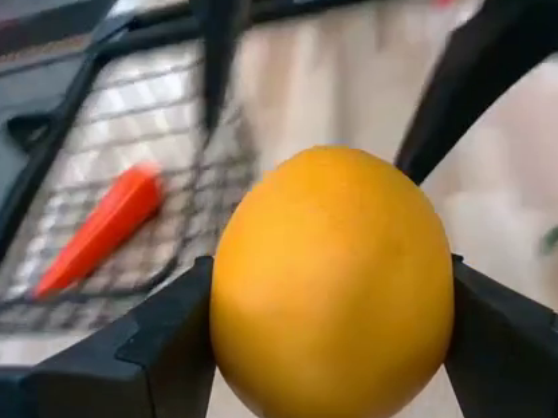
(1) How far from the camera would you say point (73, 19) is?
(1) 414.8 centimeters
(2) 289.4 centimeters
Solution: 2
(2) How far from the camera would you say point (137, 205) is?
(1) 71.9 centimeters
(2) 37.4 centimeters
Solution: 2
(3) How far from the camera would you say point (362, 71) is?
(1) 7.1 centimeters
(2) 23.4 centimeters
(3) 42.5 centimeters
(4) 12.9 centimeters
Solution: 3
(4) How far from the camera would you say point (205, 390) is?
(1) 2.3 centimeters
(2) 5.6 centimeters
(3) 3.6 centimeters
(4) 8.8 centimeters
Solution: 4
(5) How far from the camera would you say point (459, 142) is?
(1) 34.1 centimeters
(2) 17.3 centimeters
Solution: 1
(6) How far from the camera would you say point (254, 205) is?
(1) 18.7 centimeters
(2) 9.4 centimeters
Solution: 2
